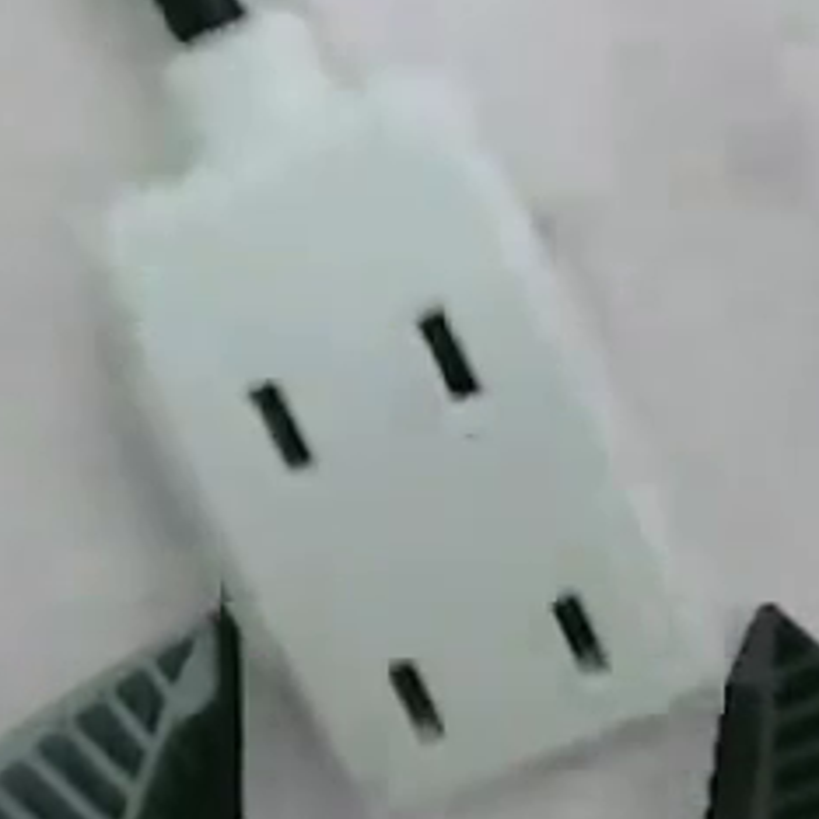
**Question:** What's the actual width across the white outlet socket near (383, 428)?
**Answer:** roughly 3.1 cm

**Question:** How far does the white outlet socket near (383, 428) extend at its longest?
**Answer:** Roughly 5.7 cm.

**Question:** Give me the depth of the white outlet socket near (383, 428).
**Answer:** The white outlet socket near (383, 428) sits about 11.2 cm away.

